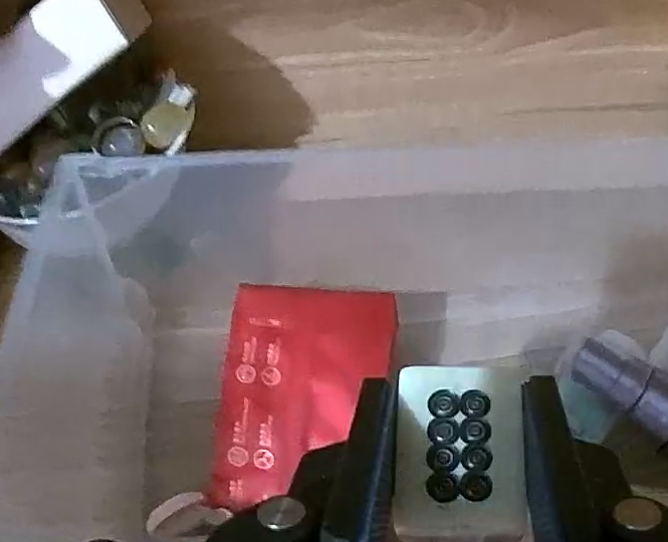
<question>What's the front-to-back distance from pixel (119, 345) to pixel (658, 271), relative to the camera, in cm? Just the number.</question>
<answer>3.8</answer>
<question>what's the real distance pixel (503, 221) to pixel (577, 9)
I need it in cm. Just the number.</question>
<answer>15.7</answer>
<question>Tell me the distance between pixel (119, 345) and pixel (291, 459). I need it in cm. Just the number.</question>
<answer>7.7</answer>
<question>So how far away from us is pixel (503, 221) in this picture, in cm? Just the number.</question>
<answer>22.1</answer>
<question>Give the 3D distance separating pixel (271, 12) and pixel (627, 389). I need it in cm. Just the number.</question>
<answer>22.7</answer>
<question>camera to pixel (291, 459) distance pls
I need it in cm. Just the number.</question>
<answer>18.5</answer>
<question>Give me the range from the camera to pixel (627, 389). I need it in cm. Just the number.</question>
<answer>17.9</answer>
<question>What's the camera's distance to pixel (577, 9), in cm? Just the number.</question>
<answer>29.3</answer>
